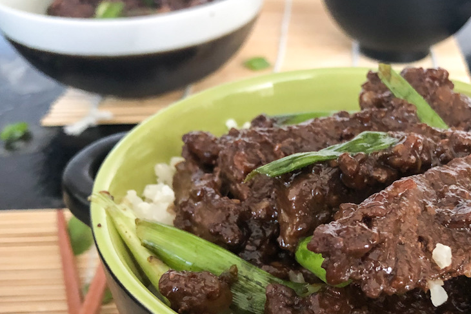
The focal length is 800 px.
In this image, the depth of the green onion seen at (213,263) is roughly 20.9 cm.
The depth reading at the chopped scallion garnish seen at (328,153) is 20.4 cm.
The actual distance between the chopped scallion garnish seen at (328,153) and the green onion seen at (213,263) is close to 4.1 cm.
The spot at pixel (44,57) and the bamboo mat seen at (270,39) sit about 14.5 cm from each other.
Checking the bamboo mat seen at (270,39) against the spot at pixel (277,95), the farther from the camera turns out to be the bamboo mat seen at (270,39).
